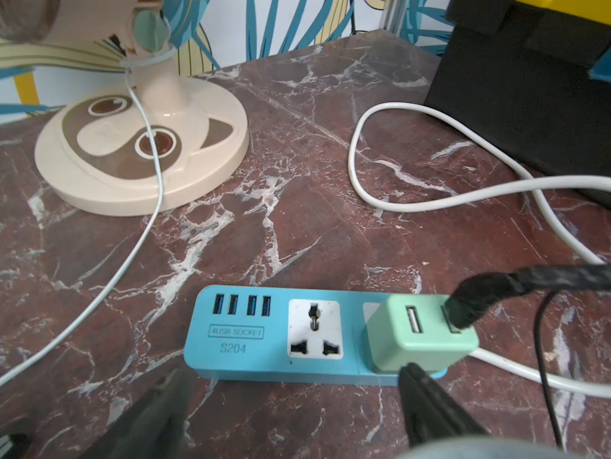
**Question:** Is the light-blue power strip within 2.4 cm of the gripper's line of approach? Answer yes or no.
**Answer:** no

**Question:** So if I just push forward from here, do I pass within 2.3 cm of the plug at (412, 335)? Answer yes or no.
**Answer:** no

**Question:** How far ahead along the tool axis is the light-blue power strip from the TCP (cm)?
**Answer:** approximately 5.8 cm

**Question:** 5 cm forward along the gripper axis — would that still leave it short of the plug at (412, 335)? Answer yes or no.
**Answer:** no

